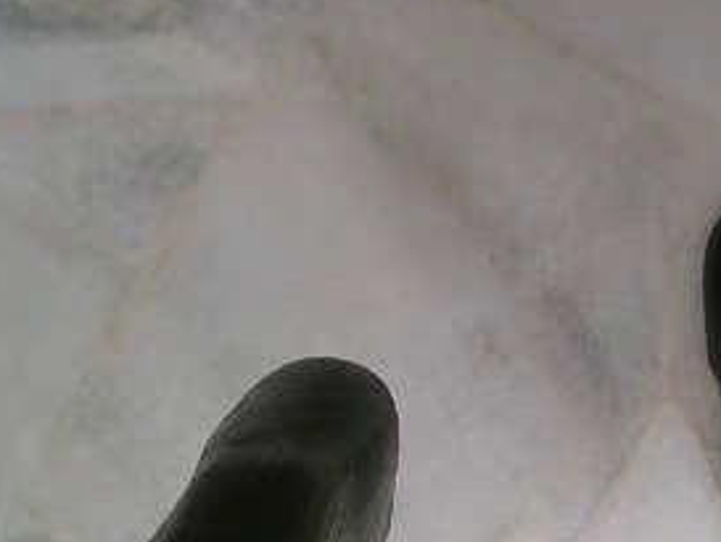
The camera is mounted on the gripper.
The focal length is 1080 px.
| camera depth of the pale tiled floor seen at column 223, row 75 | 0.666 m. |
| camera-nearest of the spot at pixel column 25, row 241 and the spot at pixel column 656, row 56 | The spot at pixel column 656, row 56. |
| depth reading for the spot at pixel column 474, row 429 | 0.643 m. |
| distance camera to the spot at pixel column 96, row 191 | 0.688 m. |
| the spot at pixel column 595, row 54 depth from viewpoint | 0.616 m. |
